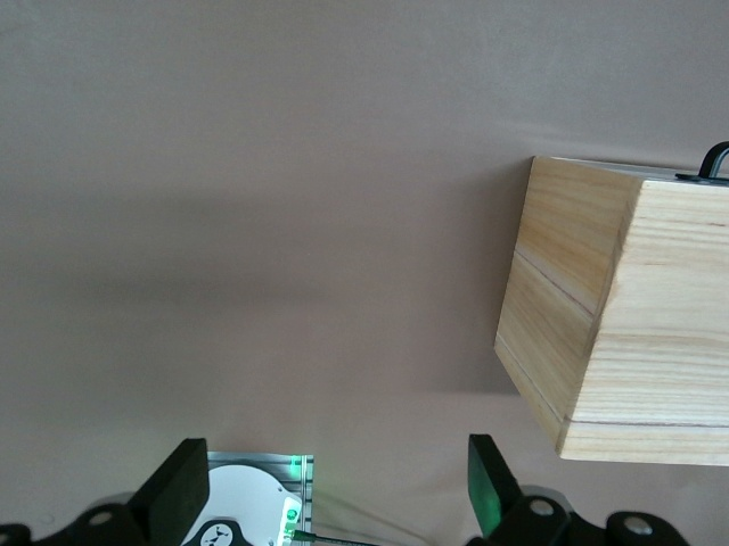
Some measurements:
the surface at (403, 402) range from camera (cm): 62.4
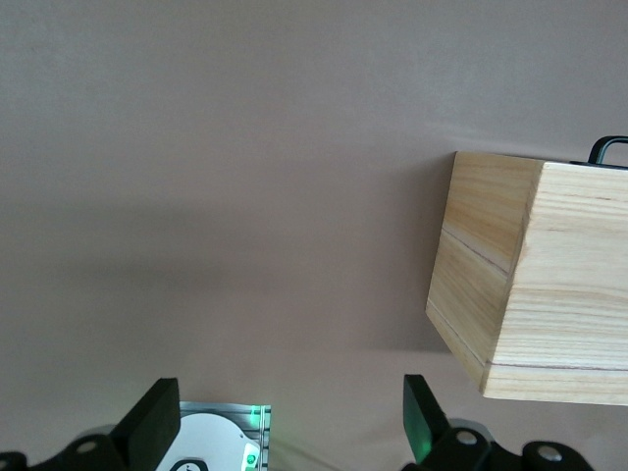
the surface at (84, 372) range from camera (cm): 61.6
